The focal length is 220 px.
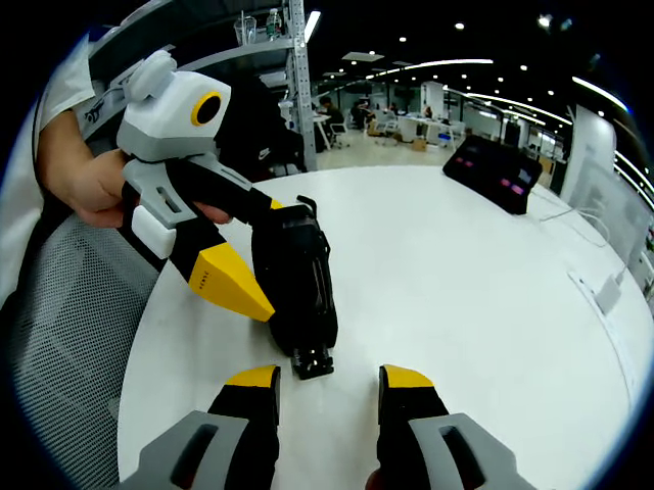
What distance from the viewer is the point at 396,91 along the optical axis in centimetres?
421.3

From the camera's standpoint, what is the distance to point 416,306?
0.182 meters

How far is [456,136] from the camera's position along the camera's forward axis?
3539 millimetres

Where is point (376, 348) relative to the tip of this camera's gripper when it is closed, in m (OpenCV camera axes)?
(0.033, 0.008, 0.030)

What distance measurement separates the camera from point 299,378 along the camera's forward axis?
134mm

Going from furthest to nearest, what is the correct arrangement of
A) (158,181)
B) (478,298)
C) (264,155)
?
(264,155) > (478,298) > (158,181)

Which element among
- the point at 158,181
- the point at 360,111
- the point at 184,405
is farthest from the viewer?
the point at 360,111

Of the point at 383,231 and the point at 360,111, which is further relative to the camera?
the point at 360,111

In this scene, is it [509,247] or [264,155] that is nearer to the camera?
[509,247]

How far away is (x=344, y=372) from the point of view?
0.143 metres

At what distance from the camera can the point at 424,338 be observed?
15.6 cm

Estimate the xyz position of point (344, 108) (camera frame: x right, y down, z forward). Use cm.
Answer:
(40.4, -386.8, 458.9)

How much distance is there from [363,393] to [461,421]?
93mm

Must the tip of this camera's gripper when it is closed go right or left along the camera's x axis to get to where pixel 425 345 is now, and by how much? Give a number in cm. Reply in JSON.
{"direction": "right", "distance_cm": 7.3}

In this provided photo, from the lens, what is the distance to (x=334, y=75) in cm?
415.0

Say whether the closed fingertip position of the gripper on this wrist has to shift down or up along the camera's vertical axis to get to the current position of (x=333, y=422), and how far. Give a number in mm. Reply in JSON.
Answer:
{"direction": "down", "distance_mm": 46}

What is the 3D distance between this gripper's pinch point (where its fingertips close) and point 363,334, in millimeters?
48

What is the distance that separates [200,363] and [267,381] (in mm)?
109

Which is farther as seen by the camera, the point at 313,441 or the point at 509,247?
the point at 509,247

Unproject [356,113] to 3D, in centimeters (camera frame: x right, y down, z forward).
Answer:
(67.6, -364.6, 452.3)

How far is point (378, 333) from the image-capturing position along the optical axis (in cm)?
16.6

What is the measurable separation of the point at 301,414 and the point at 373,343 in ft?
0.255

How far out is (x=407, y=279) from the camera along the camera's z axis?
0.680 feet

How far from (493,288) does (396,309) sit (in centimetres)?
11.7

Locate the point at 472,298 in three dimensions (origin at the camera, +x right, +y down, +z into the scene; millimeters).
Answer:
(142, 39, 179)

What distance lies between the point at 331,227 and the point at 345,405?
0.225m

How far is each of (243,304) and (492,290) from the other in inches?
9.08
